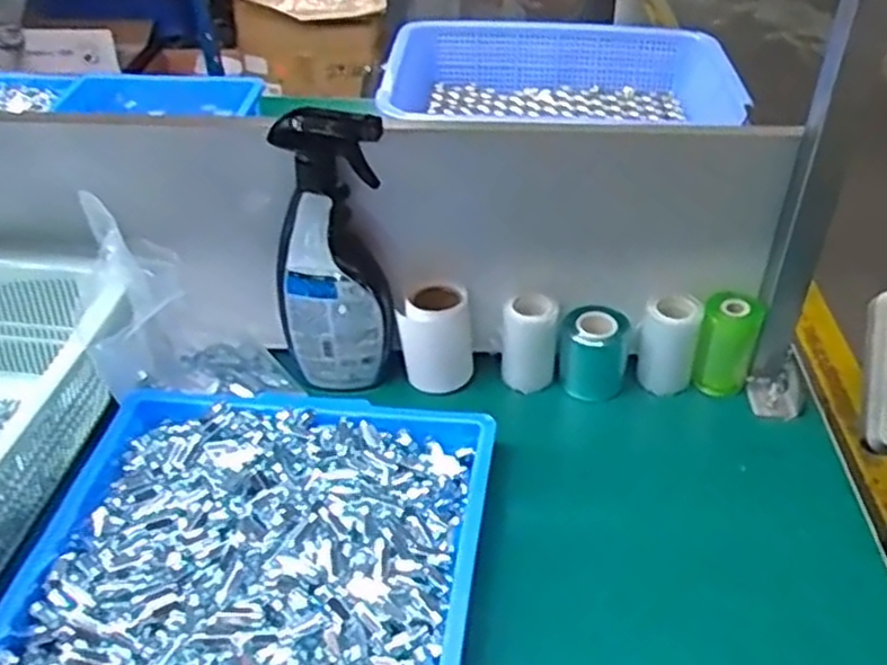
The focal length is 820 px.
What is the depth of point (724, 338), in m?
0.71
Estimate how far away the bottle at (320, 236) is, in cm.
66.2
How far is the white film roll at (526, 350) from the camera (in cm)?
72.8
